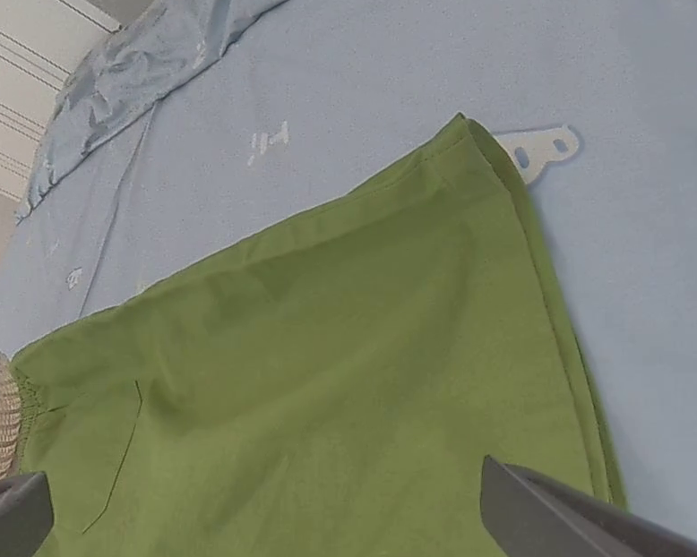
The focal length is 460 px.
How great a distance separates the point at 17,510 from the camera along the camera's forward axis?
0.068 meters

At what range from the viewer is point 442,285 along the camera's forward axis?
0.220 metres

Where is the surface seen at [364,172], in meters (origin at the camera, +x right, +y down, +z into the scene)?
(0.011, -0.067, 0.294)

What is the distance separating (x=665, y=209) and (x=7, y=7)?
5.218 ft

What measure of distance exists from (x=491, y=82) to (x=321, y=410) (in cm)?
20.1

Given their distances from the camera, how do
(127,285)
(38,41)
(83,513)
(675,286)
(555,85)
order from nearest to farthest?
(675,286) → (555,85) → (83,513) → (127,285) → (38,41)

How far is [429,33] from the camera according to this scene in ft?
0.987

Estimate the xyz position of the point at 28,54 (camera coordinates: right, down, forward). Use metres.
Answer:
(-1.025, -0.740, 1.181)

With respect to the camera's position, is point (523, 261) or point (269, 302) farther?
point (269, 302)

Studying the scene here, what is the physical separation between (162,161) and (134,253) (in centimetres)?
12.8

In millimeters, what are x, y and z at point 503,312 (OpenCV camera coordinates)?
(67, 15, 201)

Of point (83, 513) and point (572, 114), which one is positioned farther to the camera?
point (83, 513)

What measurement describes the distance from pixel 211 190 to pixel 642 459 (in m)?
0.382

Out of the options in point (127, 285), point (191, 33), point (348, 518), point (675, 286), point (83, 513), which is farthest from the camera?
point (191, 33)

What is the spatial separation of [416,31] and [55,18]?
4.299ft

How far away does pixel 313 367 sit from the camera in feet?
0.779

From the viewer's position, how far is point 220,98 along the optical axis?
484 millimetres

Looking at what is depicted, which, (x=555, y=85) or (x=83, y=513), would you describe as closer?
(x=555, y=85)

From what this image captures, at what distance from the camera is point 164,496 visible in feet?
0.744

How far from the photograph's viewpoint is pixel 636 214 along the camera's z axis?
18.2cm

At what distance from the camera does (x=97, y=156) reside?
775 mm

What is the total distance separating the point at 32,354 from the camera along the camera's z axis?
0.363 metres

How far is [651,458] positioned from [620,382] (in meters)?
0.030
